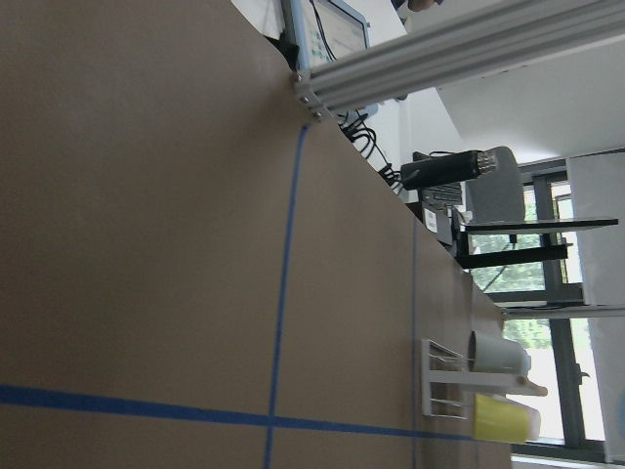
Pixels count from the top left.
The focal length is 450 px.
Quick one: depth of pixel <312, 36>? 79.0 cm
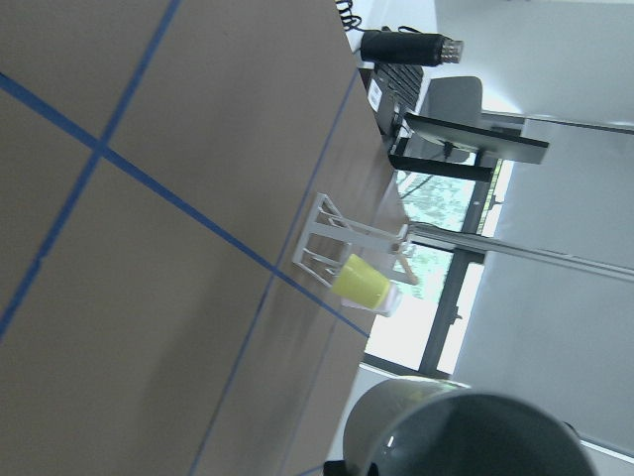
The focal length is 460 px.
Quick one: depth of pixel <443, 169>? 128.9 cm
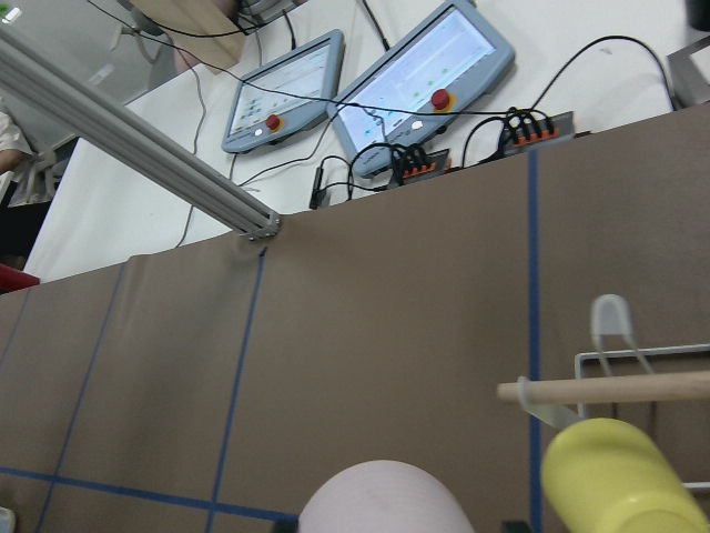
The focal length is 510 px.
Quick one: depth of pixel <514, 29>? 79.6 cm
